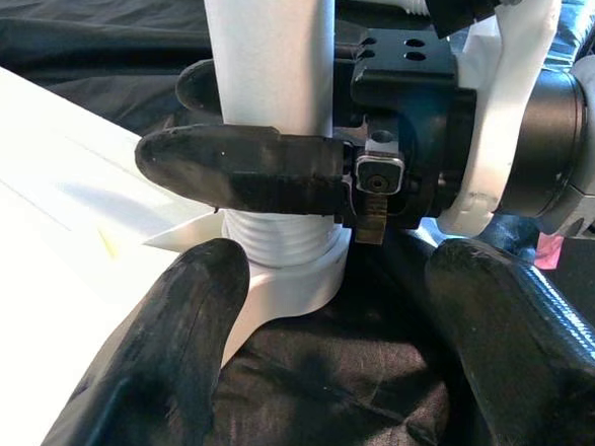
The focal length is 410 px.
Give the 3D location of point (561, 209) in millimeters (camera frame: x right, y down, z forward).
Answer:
(80, -4, 120)

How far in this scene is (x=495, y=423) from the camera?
7.1cm

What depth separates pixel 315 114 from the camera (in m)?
0.12

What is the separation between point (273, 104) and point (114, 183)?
113 mm

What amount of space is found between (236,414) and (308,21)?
5.00 inches

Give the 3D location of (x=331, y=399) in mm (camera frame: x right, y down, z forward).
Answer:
(12, 63, 143)

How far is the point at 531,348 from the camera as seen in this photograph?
0.06m

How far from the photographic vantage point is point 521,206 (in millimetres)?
125

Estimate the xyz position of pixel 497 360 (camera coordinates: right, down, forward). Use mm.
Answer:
(35, 24, 70)

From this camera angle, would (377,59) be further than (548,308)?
Yes

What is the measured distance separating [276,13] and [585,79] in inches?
3.49

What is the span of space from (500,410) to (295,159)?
72mm

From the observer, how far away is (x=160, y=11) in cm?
34.8

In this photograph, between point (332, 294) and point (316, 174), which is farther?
point (332, 294)

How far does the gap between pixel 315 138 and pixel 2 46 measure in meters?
0.29

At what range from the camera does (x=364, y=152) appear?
0.339 ft

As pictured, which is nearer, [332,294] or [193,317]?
[193,317]

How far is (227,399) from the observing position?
145 mm

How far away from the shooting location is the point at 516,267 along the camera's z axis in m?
0.07

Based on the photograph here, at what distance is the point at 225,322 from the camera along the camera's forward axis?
8.5cm

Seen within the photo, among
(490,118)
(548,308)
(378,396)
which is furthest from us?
(378,396)

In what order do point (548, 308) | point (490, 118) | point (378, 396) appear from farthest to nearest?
point (378, 396) > point (490, 118) > point (548, 308)

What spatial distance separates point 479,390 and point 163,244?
11.7cm
